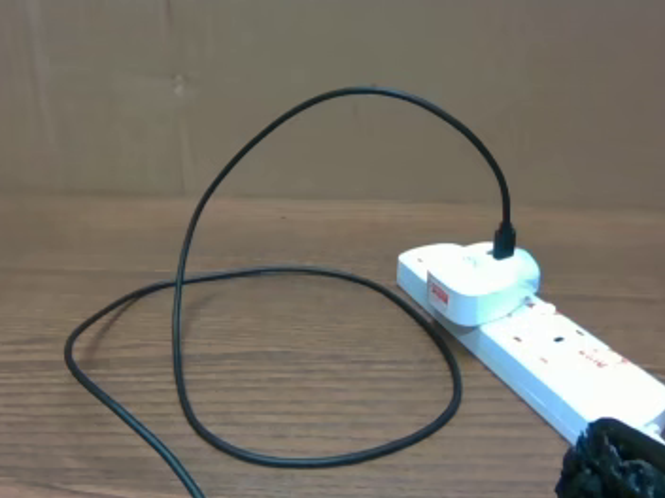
Operator: What is the direct line distance between pixel <363, 348> and the brown cardboard wall at <291, 40> (mm)? Return JSON.
Robot: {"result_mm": 306}
Operator: What is the direct line distance between pixel <613, 27> and pixel <341, 199> (mm)? Return JSON.
Robot: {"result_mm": 291}
Operator: What is the direct line distance between pixel <371, 34> and pixel <4, 329> (mm)? Return JSON.
Robot: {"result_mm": 395}
Operator: What is the direct line distance between pixel <630, 127> and pixel <522, 57> (mm)? Return JSON.
Robot: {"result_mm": 124}
Operator: Which one is less deep in the scene, pixel <4, 329> or the brown cardboard wall at <291, 40>? Return JSON.
Robot: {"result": "pixel <4, 329>"}
Operator: In this picture, how far from the camera is pixel <341, 199> (mm)? Return JSON.
Robot: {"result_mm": 633}
Operator: Depth estimate for pixel <630, 127>, please. Answer in mm. Return JSON.
Robot: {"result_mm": 589}
Operator: Compare the depth of pixel <363, 348> and pixel <613, 27>. Which is farther? Return JSON.
Robot: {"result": "pixel <613, 27>"}
